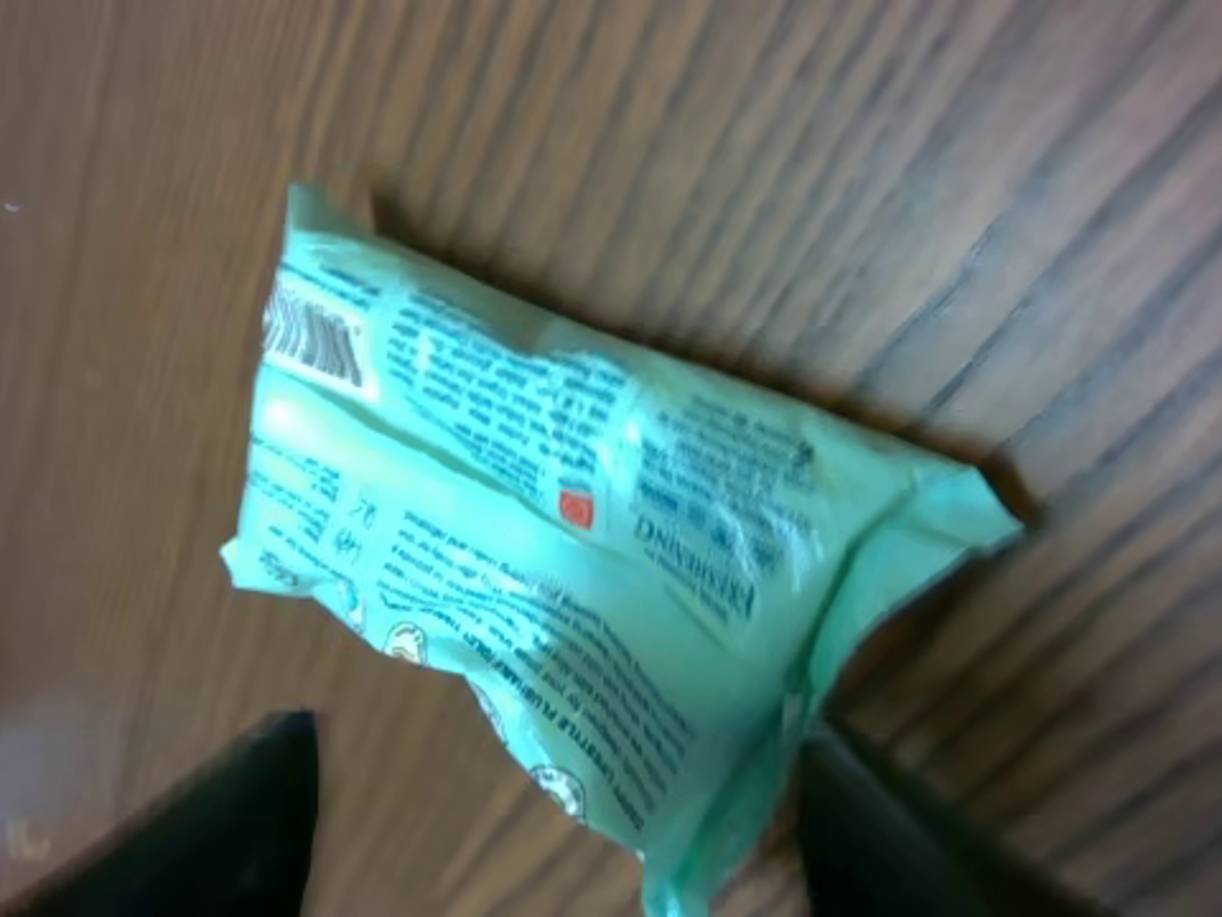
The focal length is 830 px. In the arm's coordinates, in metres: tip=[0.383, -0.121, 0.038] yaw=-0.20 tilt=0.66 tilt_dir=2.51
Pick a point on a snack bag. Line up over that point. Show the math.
Snack bag: pixel (599, 531)
Spot straight below the gripper: (639, 695)
Error right in the image: about -0.008 m
Error up in the image: about 0.021 m
Image right, in the arm's axes = (cos(yaw), sin(yaw)) = (cos(-0.20), sin(-0.20)) = (0.980, -0.199)
Image up, in the arm's axes = (-sin(yaw), cos(yaw)) = (0.199, 0.980)
Move = error right * image right + error up * image up = -0.008 * (0.980, -0.199) + 0.021 * (0.199, 0.980) = (-0.004, 0.022) m
Goal = tip + move = (0.383, -0.121) + (-0.004, 0.022) = (0.379, -0.099) m
Length of the move = sqrt((-0.004)^2 + 0.022^2) = 0.022 m
Lined up before the move (within 0.02 m)? 0.022 >= 0.02, so no
